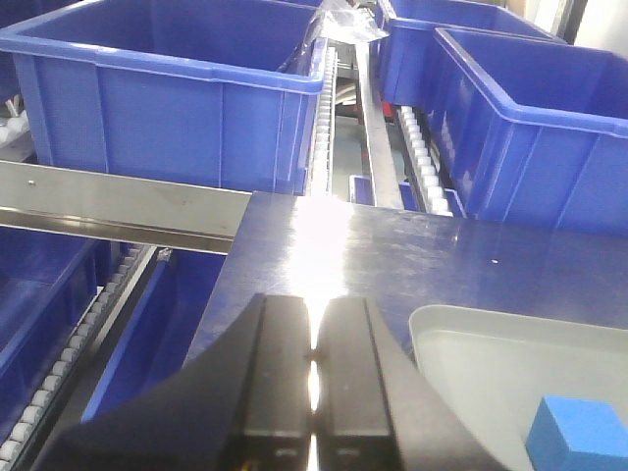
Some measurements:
Prompt: How far from the camera would you say the point at x=357, y=374 is (millimetres)? Use a full sentence.
Response: The depth of the point at x=357, y=374 is 88 mm.

Prompt: How far from the camera would you say the point at x=410, y=97 is (millimetres)? Use a full sentence.
Response: The depth of the point at x=410, y=97 is 896 mm.

Prompt: How far from the camera would you say the point at x=181, y=419 is (millimetres)? Use a full sentence.
Response: The depth of the point at x=181, y=419 is 70 mm.

